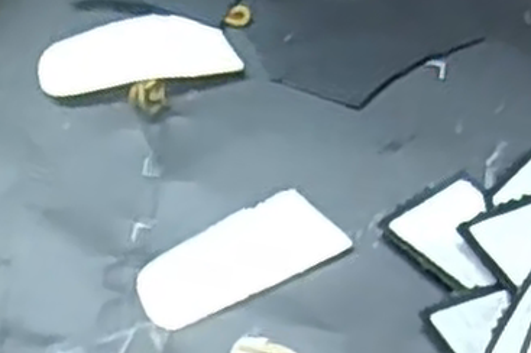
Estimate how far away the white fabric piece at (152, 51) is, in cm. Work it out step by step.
Edges: (36, 68), (228, 40)
True span ≈ 6.8 cm
Span in the image = √((228 - 36)² + (68 - 40)²) = 194 px
Focal length ≈ 1060 px
Distance from the camera = focal length × true span / span in the image = 1060 × 6.8 / 194 = 37.2 cm
